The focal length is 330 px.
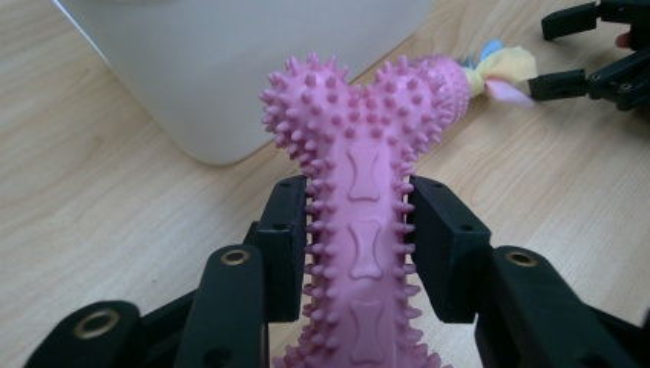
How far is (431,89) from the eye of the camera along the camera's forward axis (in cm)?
9.4

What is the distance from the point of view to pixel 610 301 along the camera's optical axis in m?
0.23

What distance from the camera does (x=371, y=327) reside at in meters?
0.07

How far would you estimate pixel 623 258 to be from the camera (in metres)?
0.24

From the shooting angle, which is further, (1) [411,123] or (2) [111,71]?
(2) [111,71]

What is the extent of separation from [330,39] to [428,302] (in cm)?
17.7

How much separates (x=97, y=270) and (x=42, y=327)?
40 mm

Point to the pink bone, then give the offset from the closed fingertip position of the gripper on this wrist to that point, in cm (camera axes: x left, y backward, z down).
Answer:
(367, 230), offset (-0.1, 3.0, 0.4)

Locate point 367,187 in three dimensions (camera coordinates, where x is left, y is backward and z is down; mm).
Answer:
(-11, -87, 1)

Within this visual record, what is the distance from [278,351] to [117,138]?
0.19 m

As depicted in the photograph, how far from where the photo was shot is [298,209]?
0.274ft

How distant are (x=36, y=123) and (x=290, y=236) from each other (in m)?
0.27

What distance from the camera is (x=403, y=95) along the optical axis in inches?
3.67

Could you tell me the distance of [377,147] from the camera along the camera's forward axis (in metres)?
0.09

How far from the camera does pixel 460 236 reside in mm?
72

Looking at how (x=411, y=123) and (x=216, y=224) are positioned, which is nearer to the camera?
(x=411, y=123)

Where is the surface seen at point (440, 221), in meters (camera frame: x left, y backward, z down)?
(-0.027, -0.078, 0.009)

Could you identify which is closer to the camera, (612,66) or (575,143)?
(612,66)
